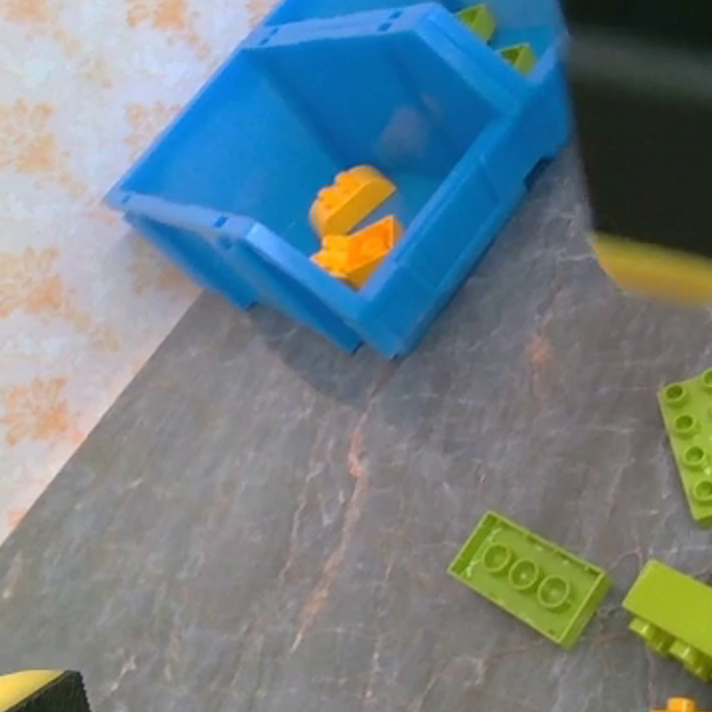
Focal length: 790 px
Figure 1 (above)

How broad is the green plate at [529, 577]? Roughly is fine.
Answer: Approx. 33 millimetres.
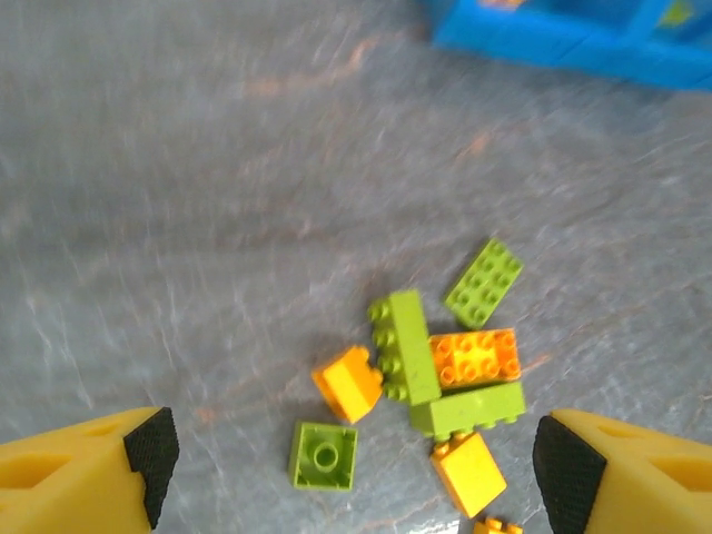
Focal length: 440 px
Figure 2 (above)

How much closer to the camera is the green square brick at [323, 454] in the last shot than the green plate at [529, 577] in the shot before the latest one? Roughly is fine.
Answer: 73 millimetres.
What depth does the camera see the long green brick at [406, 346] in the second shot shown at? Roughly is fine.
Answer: Approx. 249 millimetres.
